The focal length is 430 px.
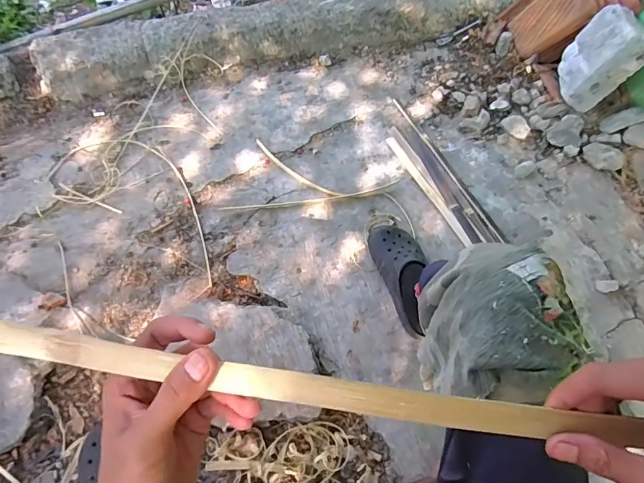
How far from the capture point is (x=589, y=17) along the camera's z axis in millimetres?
1276

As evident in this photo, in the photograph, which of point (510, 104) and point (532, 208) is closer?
point (532, 208)

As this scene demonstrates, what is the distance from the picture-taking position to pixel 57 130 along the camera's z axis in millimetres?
1332

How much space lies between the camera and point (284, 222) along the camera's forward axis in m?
1.125

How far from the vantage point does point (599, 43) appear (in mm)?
1172

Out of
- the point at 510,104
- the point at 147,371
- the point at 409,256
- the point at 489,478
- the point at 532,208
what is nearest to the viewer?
the point at 147,371

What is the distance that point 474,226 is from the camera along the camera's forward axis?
1089 mm

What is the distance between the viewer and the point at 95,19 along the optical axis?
159.5 cm

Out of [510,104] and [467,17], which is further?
[467,17]

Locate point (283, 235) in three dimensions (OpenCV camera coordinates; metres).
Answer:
(-0.098, -0.015, 1.101)

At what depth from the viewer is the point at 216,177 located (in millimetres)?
1222

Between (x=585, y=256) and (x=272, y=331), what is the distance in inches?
31.23

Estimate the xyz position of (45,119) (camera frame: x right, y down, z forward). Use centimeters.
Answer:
(-87.5, -38.7, 135.3)

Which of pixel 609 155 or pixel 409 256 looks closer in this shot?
pixel 409 256

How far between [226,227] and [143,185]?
301mm

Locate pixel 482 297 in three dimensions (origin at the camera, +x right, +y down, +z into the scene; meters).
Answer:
(0.160, 0.056, 0.427)

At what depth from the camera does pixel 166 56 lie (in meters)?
1.433

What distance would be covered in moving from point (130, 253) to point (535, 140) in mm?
1194

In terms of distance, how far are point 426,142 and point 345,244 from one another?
1.435ft

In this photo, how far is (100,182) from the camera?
120.8 cm

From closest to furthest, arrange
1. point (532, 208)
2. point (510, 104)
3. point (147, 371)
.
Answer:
point (147, 371) → point (532, 208) → point (510, 104)

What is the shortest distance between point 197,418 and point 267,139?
107.2cm

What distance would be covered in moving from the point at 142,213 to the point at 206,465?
0.673 m
